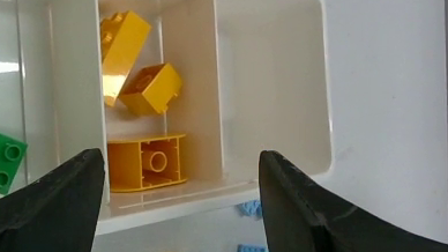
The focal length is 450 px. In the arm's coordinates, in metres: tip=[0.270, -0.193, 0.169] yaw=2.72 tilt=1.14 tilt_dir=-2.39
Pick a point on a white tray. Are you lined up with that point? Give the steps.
White tray: pixel (324, 59)
Going straight down, the gripper lands at: (21, 160)
Offset right in the image ≈ 0.188 m
Offset up in the image ≈ 0.074 m
Image right, in the arm's axes = (cos(yaw), sin(yaw)) = (cos(2.72), sin(2.72)) = (-0.912, 0.409)
Image up, in the arm's axes = (-sin(yaw), cos(yaw)) = (-0.409, -0.912)
Move = offset right × image right + offset up × image up = 0.188 × (-0.912, 0.409) + 0.074 × (-0.409, -0.912) = (-0.202, 0.009) m
Goal = tip + move = (0.270, -0.193) + (-0.202, 0.009) = (0.068, -0.184) m
Length of the move = √((-0.202)² + 0.009²) = 0.202 m
Lined up (within 0.02 m)? 0.202 ≥ 0.02, so no
